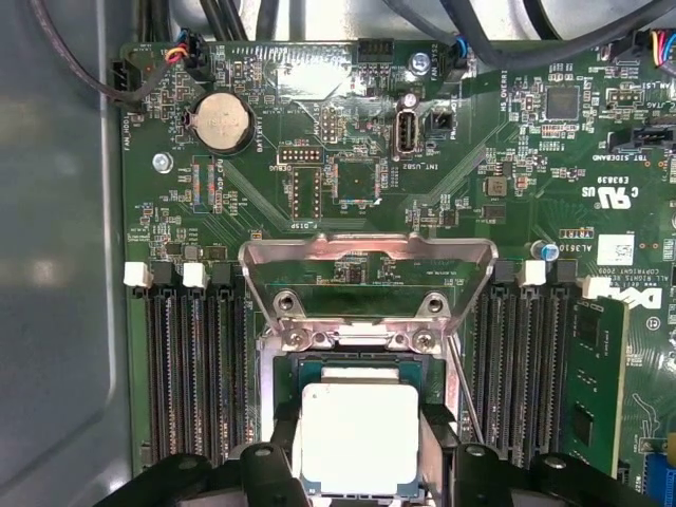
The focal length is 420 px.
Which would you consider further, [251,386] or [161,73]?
[251,386]

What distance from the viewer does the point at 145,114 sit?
0.156 metres

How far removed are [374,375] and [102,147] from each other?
0.424 feet

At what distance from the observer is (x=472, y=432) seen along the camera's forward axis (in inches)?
6.33

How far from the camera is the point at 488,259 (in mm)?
155

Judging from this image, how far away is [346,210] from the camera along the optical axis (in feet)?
0.514

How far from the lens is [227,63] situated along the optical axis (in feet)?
0.503

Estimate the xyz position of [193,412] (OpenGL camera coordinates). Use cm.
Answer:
(-5.7, -6.1, -16.4)

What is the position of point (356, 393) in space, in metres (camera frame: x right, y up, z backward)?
(0.007, -0.049, -0.151)

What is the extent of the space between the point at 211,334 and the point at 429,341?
0.083m

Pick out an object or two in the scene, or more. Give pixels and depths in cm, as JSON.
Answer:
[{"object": "open motherboard socket", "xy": [286, 370], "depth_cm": 16.1}, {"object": "cpu", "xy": [356, 435], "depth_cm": 15.1}]

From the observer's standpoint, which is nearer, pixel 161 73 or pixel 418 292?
pixel 161 73

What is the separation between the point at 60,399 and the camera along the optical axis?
130 millimetres

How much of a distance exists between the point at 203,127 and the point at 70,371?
9.4 cm

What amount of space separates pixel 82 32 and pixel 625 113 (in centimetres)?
19.1

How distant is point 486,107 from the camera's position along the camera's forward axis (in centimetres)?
15.2

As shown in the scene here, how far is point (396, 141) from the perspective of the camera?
143mm
